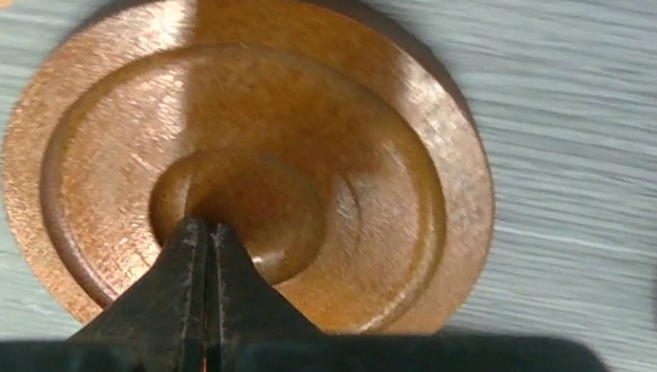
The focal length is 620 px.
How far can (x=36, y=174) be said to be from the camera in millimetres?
130

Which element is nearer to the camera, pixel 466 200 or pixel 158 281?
pixel 158 281

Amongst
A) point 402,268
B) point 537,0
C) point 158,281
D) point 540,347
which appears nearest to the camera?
point 540,347

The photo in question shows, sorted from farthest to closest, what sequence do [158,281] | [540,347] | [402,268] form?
[402,268]
[158,281]
[540,347]

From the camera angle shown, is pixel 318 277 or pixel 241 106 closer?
pixel 241 106

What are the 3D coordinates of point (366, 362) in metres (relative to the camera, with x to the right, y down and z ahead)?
(0.002, 0.009, 0.034)

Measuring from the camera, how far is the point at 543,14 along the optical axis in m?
0.123

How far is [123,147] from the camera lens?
5.07 inches

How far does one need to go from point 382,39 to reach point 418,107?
16 millimetres

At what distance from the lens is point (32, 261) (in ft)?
0.468

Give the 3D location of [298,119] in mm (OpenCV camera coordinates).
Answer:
(-6, -14, 126)

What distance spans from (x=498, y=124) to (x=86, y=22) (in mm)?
88

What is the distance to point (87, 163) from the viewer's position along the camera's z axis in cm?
13.1

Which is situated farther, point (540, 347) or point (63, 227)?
point (63, 227)

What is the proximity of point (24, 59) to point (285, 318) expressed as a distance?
83 mm

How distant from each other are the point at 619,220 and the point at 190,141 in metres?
0.098

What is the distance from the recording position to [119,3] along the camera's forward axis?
117 millimetres

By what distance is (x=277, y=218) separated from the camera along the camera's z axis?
137 mm

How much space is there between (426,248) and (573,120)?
40 millimetres

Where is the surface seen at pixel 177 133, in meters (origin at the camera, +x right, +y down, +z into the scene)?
(-0.032, -0.011, 0.127)

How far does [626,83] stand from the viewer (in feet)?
0.432

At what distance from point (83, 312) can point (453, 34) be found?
4.30 inches

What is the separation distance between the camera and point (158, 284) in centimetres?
9.8
